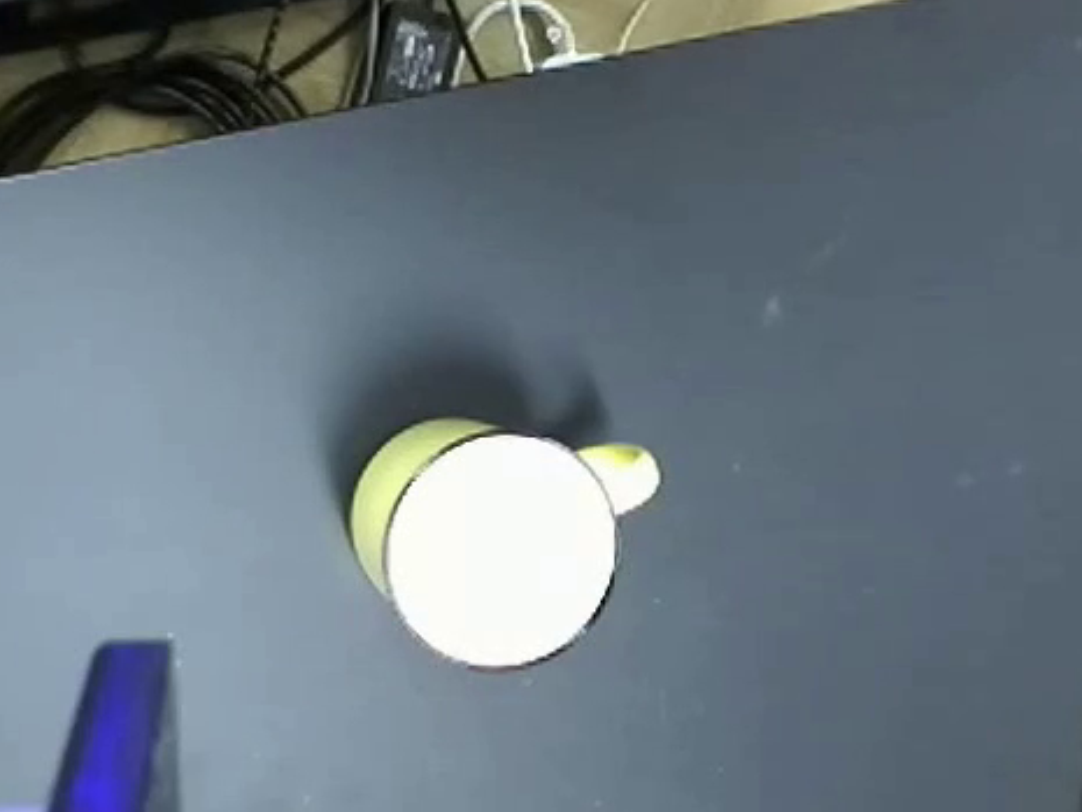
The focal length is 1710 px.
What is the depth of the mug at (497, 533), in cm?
67.0
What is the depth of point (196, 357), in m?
0.72
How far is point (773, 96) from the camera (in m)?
0.75
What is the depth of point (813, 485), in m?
0.78
